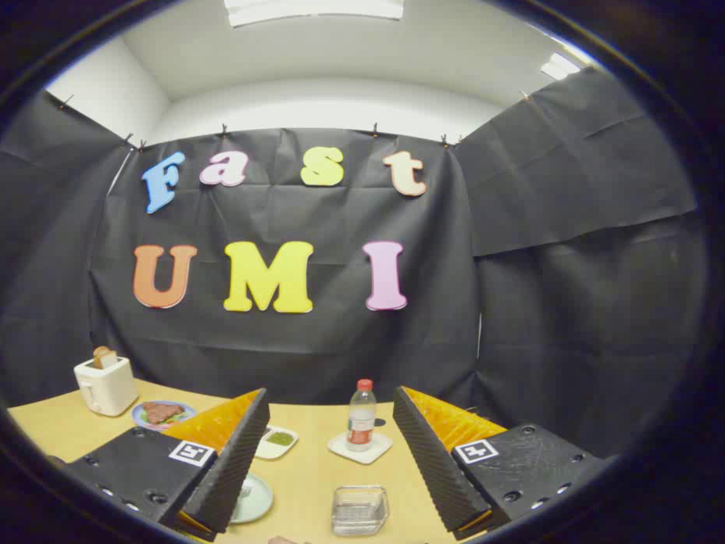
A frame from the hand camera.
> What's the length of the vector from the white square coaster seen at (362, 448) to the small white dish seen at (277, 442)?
roughly 8.0 in
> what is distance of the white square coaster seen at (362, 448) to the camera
Approximately 17.1 in.
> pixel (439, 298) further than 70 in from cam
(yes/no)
no
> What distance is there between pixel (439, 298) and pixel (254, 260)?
It's about 30.2 in.
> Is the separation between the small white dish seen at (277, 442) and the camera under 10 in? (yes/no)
no
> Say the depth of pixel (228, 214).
35.5 in or so.
